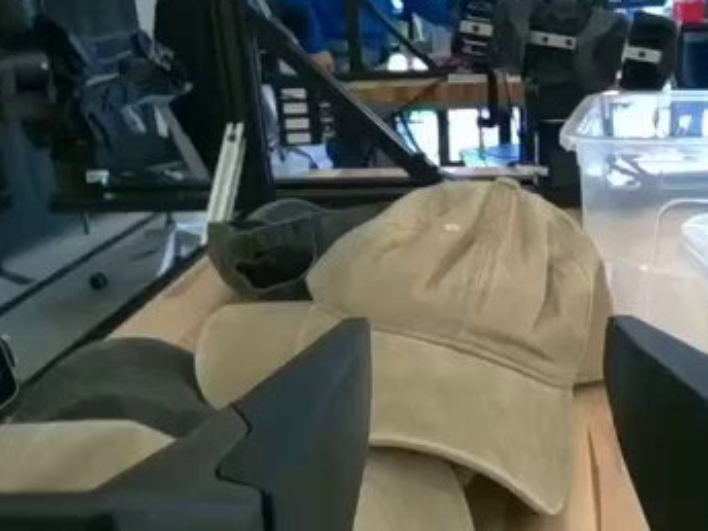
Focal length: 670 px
- the spot at pixel (492, 194) depth value: 16.8 inches
- measured depth of the spot at pixel (56, 289): 119.7 inches
- the spot at pixel (567, 375) depth estimate: 14.0 inches
- more distant: the spot at pixel (182, 313) or the spot at pixel (505, 525): The spot at pixel (182, 313)
